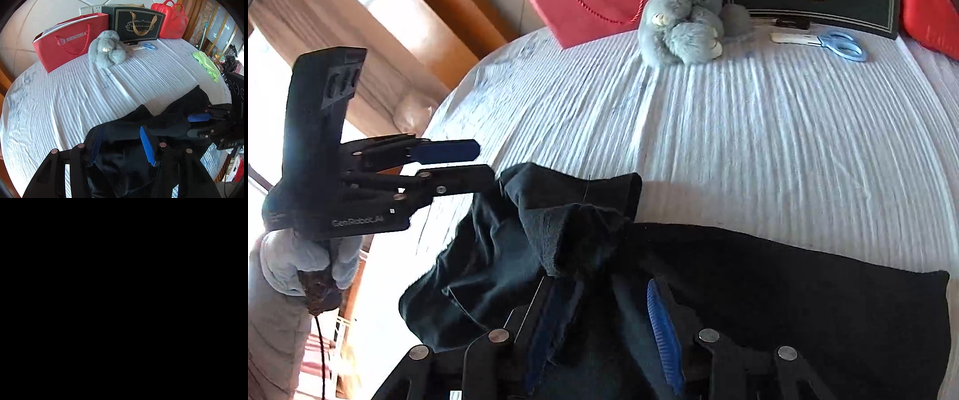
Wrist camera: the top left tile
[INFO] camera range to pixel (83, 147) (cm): 7
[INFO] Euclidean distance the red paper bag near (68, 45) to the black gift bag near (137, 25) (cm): 28
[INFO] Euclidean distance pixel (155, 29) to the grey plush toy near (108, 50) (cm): 32
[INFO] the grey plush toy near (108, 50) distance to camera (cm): 25
